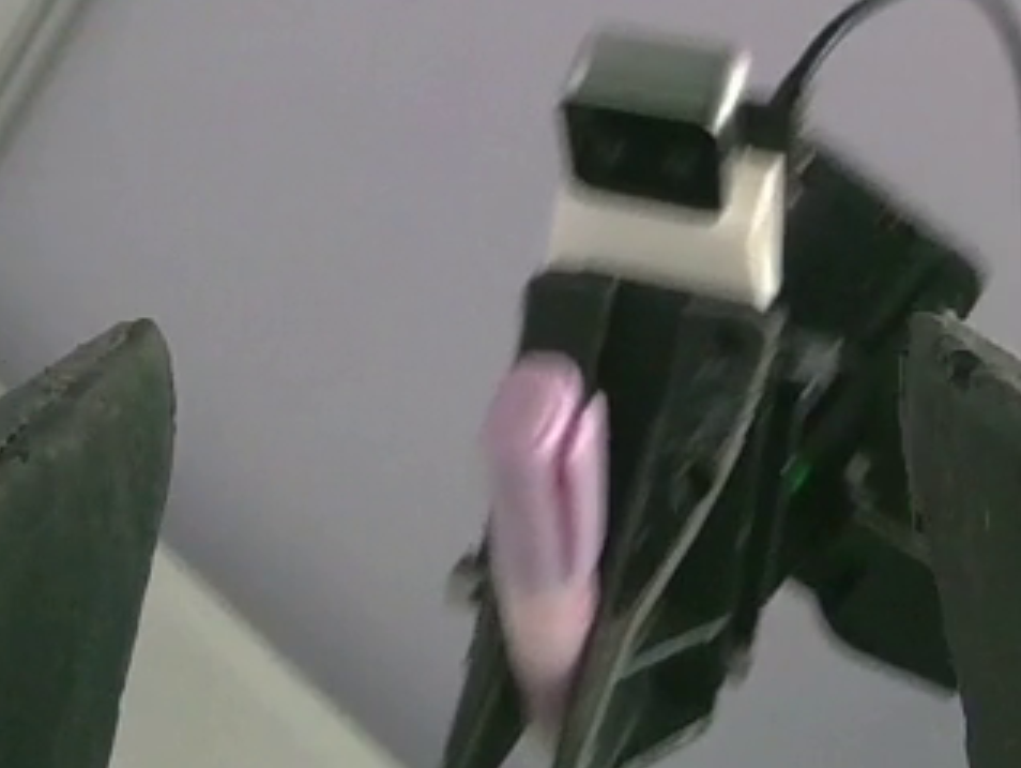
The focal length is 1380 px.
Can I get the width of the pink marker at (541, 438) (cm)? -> About 2.1 cm.
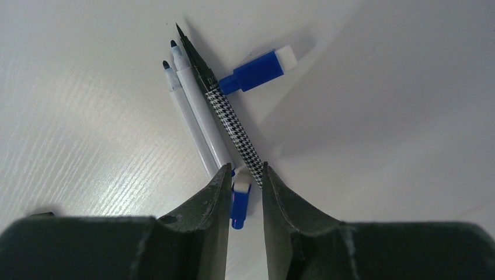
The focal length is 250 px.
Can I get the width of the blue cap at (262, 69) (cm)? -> About 1.3 cm.
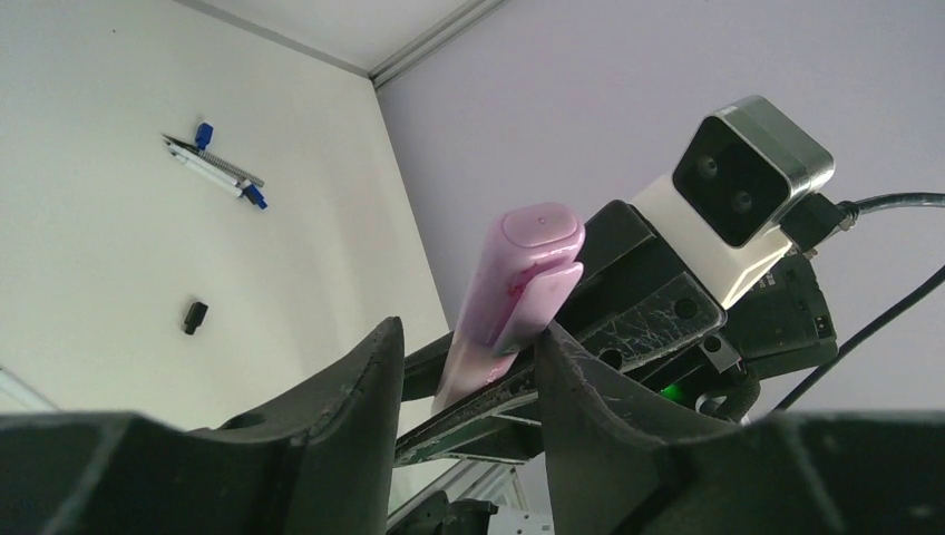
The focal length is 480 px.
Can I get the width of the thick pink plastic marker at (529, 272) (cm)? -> About 2.3 cm.
